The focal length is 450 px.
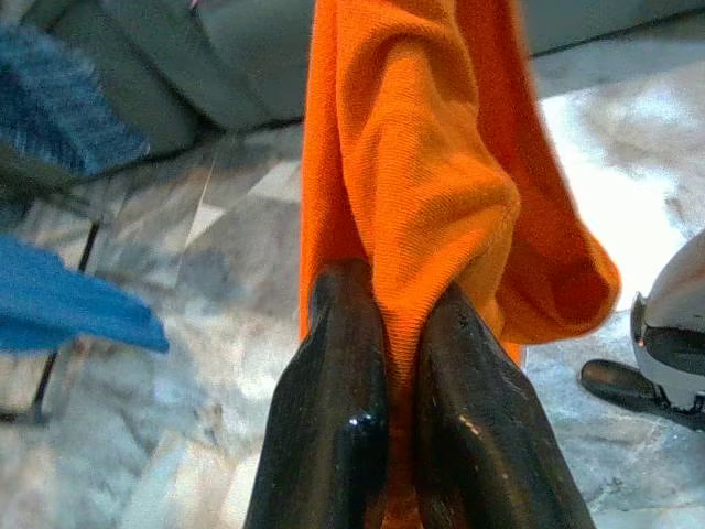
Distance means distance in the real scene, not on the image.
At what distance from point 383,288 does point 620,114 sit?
3.695ft

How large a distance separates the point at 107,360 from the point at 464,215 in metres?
1.201

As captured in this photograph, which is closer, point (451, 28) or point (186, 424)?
point (451, 28)

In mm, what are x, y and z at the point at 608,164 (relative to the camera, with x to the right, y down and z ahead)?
(533, -207, 932)

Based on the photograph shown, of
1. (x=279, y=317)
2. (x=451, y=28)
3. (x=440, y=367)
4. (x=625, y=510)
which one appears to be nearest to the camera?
(x=440, y=367)

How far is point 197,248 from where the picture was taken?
1.153 m

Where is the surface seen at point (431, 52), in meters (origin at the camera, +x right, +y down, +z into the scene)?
(0.015, -0.043, 0.090)

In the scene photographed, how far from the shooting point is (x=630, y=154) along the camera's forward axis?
3.041ft

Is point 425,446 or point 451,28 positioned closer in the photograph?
point 425,446

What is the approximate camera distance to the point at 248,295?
1037 mm

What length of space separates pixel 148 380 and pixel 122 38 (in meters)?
0.772

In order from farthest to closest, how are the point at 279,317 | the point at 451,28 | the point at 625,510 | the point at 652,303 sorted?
1. the point at 279,317
2. the point at 625,510
3. the point at 652,303
4. the point at 451,28

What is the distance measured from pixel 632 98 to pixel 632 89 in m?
0.026

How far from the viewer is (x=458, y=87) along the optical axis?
0.324 ft

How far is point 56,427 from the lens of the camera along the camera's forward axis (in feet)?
3.403

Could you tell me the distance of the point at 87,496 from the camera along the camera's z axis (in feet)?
3.070

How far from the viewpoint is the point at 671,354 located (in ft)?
1.362

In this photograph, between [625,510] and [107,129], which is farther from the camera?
[107,129]

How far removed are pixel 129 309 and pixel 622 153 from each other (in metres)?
1.038

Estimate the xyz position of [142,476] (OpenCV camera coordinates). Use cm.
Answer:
(-44.3, 44.4, 92.0)

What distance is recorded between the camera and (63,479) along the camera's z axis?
3.179ft

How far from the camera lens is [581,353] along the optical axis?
766 millimetres

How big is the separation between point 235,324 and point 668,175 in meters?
0.959
